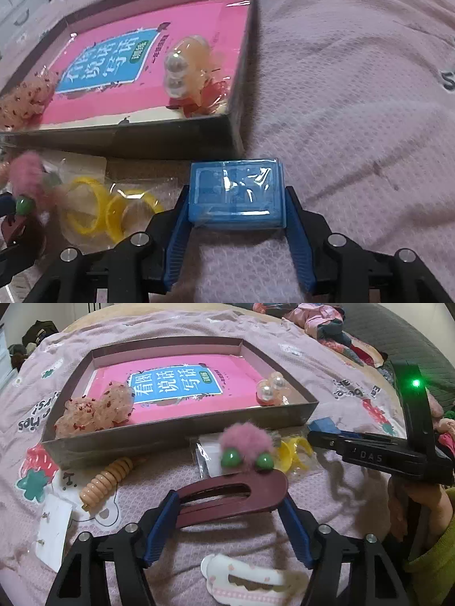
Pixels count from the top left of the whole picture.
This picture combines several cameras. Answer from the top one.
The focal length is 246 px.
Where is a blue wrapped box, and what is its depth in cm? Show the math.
Location: (237, 192)
Edges: (189, 196), (284, 193)
Apparent size = sqrt((284 - 189)^2 + (196 - 193)^2) = 95 px
Physical size ≈ 4.2 cm
Distance from the camera = focal length * physical size / apparent size = 246 * 4.2 / 95 = 10.9 cm
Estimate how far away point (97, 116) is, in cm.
17.9
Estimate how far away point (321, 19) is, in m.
0.190
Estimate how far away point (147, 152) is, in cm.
13.7
